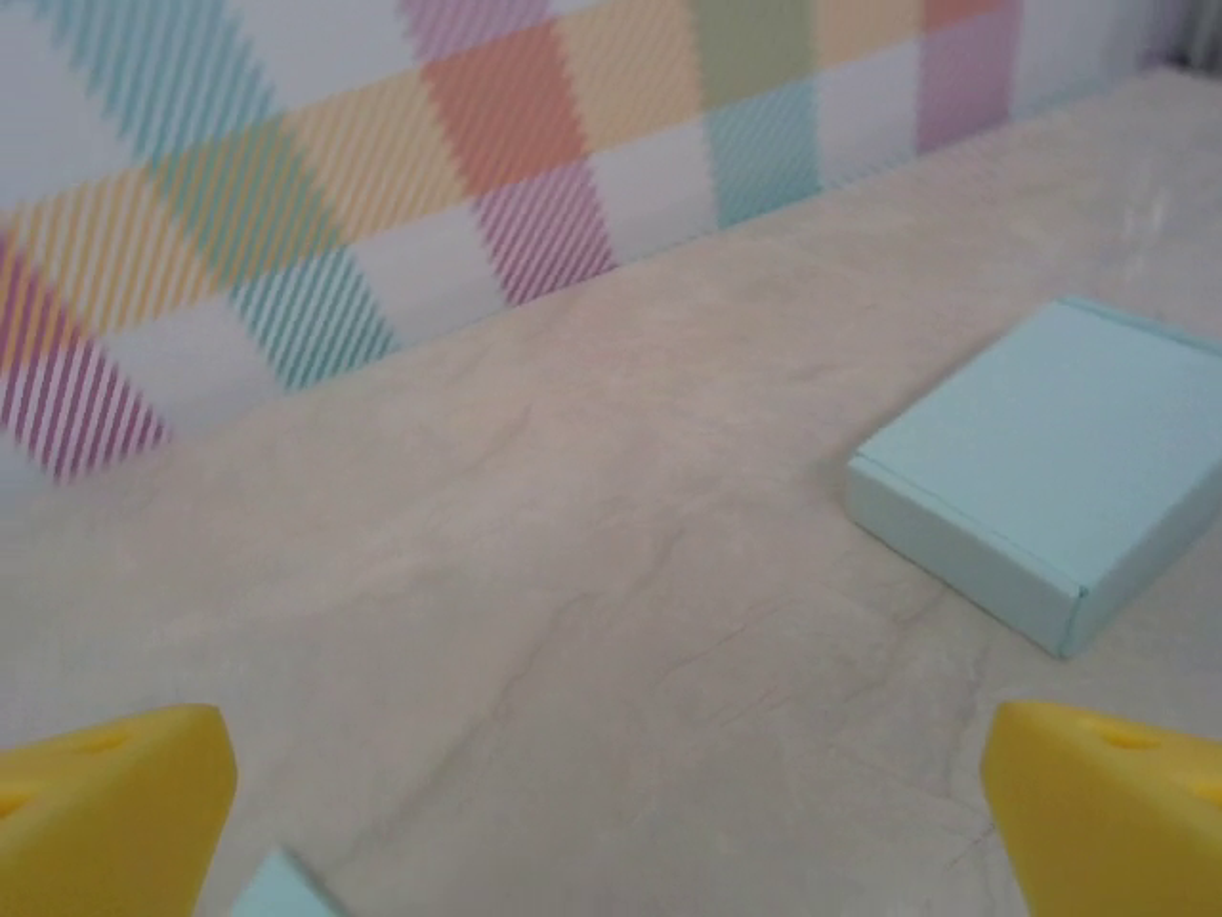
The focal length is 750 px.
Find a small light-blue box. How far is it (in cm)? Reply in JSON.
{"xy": [1051, 478], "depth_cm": 29.1}
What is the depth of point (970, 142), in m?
0.57
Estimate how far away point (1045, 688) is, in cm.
27.6
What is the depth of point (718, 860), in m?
0.26
